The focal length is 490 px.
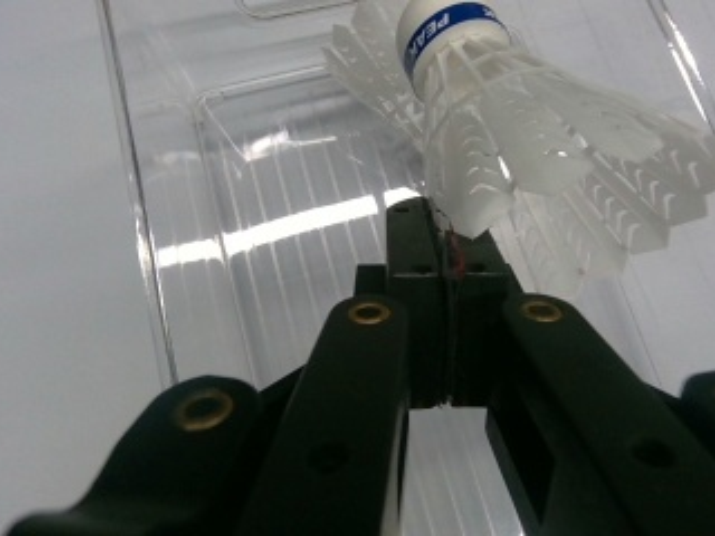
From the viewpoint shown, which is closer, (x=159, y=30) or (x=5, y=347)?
(x=5, y=347)

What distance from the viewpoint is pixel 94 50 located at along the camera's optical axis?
22.3cm

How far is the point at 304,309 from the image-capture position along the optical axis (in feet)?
0.633

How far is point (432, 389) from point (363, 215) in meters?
0.123

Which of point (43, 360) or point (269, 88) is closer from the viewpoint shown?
point (43, 360)

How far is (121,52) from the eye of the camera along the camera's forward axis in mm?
222

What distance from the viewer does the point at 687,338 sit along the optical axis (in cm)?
18.5

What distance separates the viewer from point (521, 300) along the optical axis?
0.081 metres

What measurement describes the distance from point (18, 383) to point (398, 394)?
0.183 metres

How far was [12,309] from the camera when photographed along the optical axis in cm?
19.6

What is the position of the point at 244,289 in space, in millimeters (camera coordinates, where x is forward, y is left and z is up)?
(195, 44, -8)

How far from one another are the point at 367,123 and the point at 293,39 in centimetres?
5.4

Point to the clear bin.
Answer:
(206, 202)

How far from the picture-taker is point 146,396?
18.8 centimetres

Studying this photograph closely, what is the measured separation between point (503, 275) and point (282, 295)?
0.408 feet

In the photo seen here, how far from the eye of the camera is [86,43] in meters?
0.223

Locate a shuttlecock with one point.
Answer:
(532, 123)

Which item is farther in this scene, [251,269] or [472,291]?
[251,269]

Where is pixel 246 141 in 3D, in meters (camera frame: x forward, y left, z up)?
(0.210, 0.046, 0.053)
